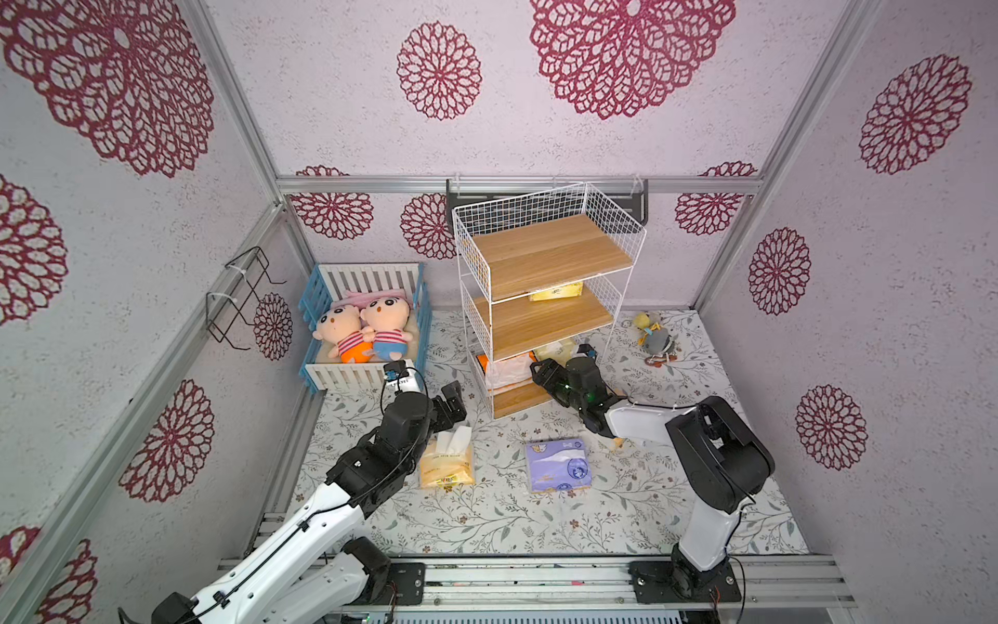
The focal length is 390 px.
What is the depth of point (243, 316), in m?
0.799
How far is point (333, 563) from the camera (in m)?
0.619
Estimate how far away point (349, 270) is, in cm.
106.5
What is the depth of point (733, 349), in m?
1.112
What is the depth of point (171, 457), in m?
0.669
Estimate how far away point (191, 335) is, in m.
0.683
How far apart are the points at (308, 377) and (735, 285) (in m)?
1.202
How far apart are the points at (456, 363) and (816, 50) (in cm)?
104.2
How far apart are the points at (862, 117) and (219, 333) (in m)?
1.268
